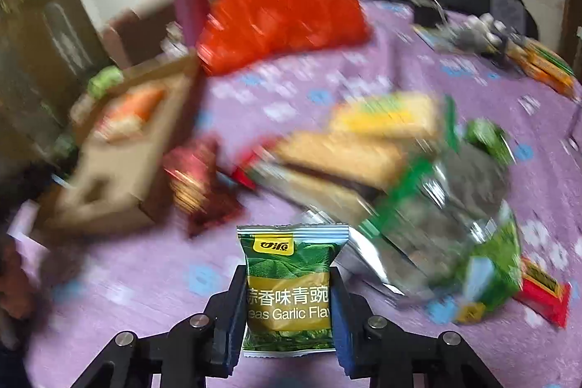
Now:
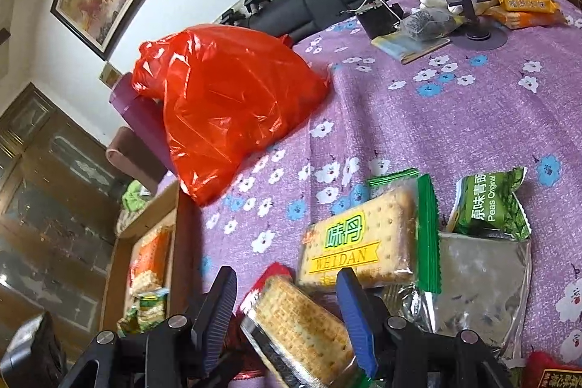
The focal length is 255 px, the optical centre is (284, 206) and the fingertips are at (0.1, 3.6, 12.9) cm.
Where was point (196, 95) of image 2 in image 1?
out of view
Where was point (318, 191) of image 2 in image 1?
[344, 91]
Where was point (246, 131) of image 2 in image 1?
[287, 33]
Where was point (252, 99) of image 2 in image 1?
[306, 12]
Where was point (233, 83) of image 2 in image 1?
out of view
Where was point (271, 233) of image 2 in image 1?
[289, 107]
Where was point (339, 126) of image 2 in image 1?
[372, 60]
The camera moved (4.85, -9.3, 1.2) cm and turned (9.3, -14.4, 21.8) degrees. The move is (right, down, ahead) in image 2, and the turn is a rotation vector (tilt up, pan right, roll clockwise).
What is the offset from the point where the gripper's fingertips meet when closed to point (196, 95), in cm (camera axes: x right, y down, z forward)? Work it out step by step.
Same point in image 1: out of view, so can't triangulate
Depth by eye ≈ 26.7 cm
Right of the camera ≈ -10.3 cm
Down from the camera ≈ -13.1 cm
From the fingertips = (right, down, depth) − fingertips = (-10.3, -13.1, 26.7) − (0.1, 3.6, 12.9) = (-10.4, -16.7, 13.8) cm
Between the fingers? no
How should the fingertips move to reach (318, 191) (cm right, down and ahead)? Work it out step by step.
Same point in image 1: (344, 91)
Lens distortion: too large to triangulate
Depth by eye ≈ 22.9 cm
Right of the camera = (x − centre x) × depth / focal length = (318 − 284) × 22.9 / 255 = 3.1 cm
Down from the camera = (y − centre y) × depth / focal length = (191 − 206) × 22.9 / 255 = -1.3 cm
From the fingertips = (right, down, depth) − fingertips = (3.1, -1.3, 22.9) − (0.1, 3.6, 12.9) = (3.0, -4.9, 10.0) cm
Between the fingers? no
